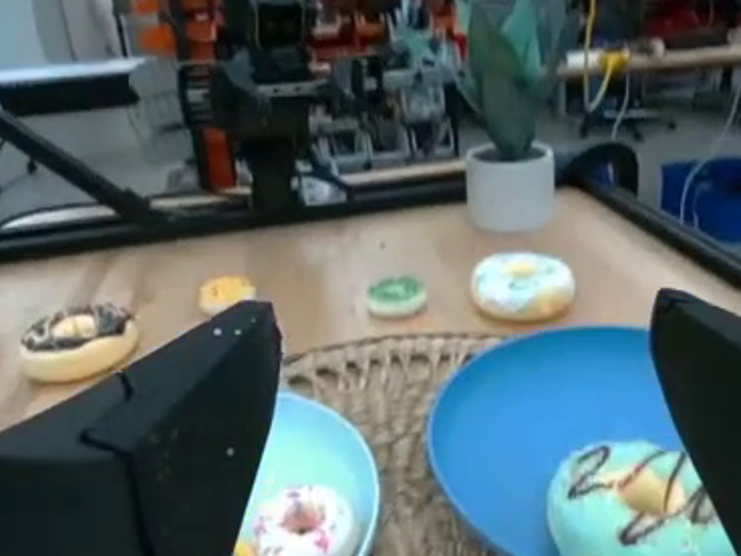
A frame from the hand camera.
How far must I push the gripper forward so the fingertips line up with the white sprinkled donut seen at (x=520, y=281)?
Approx. 35.7 centimeters
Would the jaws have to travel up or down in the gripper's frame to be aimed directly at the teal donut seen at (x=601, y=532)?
Down
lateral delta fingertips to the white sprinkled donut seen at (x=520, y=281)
Right: 7.7 centimeters
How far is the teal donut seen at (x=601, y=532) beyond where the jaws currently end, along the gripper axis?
Approx. 9.6 centimeters
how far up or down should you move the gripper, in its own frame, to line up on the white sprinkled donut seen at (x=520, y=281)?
Down: 17.6 centimeters
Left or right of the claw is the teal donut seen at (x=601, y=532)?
Right
